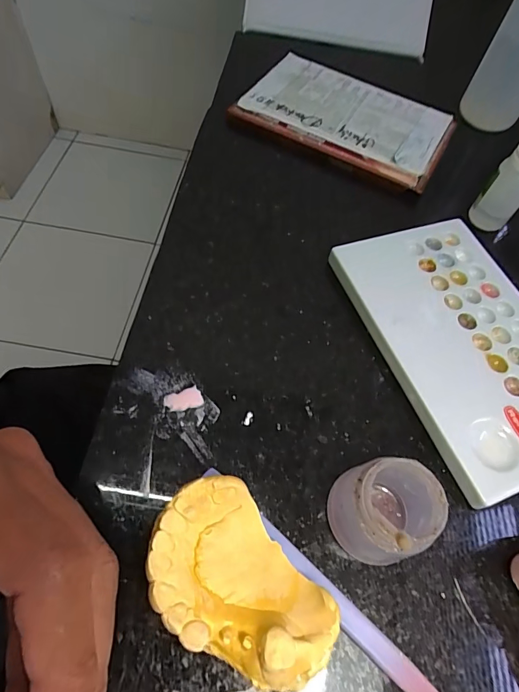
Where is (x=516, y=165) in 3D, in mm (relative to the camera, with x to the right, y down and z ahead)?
(152, -107, 240)

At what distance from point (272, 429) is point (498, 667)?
0.127 metres

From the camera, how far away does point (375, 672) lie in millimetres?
154

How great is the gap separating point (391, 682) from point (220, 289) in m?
0.191

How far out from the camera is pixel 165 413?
0.641ft

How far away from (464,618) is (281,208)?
0.775ft

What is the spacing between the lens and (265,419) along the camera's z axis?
0.199m

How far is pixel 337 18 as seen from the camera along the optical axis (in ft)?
1.914

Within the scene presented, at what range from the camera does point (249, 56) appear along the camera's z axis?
1.291 ft

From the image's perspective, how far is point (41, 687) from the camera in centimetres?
9.2

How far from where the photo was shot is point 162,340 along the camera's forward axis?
0.701 feet

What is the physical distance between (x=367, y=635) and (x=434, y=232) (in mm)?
220

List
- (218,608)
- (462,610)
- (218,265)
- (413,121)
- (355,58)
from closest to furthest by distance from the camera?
(218,608)
(462,610)
(218,265)
(413,121)
(355,58)

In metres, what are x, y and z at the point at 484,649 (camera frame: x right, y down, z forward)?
(0.089, 0.120, 0.161)

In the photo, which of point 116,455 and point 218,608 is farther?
point 116,455

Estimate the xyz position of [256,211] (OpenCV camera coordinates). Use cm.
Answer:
(-0.2, -8.6, 26.3)

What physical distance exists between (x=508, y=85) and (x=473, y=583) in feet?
1.131

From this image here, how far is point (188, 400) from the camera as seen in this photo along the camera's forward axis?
0.654 ft

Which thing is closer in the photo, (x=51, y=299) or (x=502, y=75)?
(x=502, y=75)

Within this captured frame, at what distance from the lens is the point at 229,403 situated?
7.90 inches

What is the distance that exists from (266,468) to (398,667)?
0.088 metres

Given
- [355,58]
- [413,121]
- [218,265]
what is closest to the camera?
[218,265]

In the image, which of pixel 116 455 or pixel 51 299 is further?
pixel 51 299
